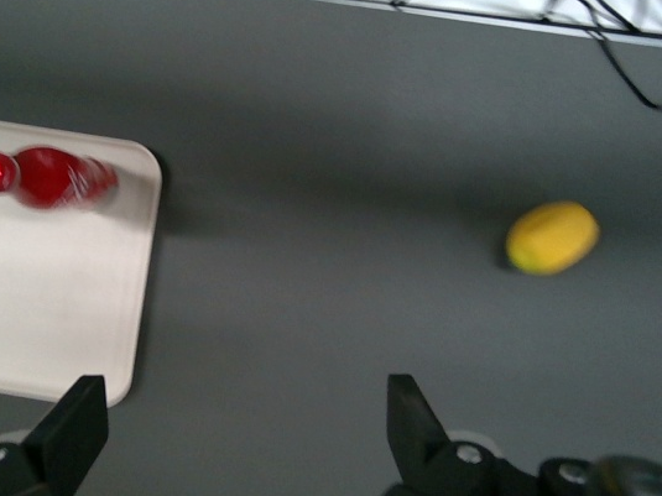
Does moving the bottle @ (45, 176) a short way to the right in the image take it farther from the yellow lemon-like fruit @ (551, 238)? No.
If the yellow lemon-like fruit @ (551, 238) were spun around to face directly toward the bottle @ (45, 176), which side of the picture would it be facing, right or left? Left.
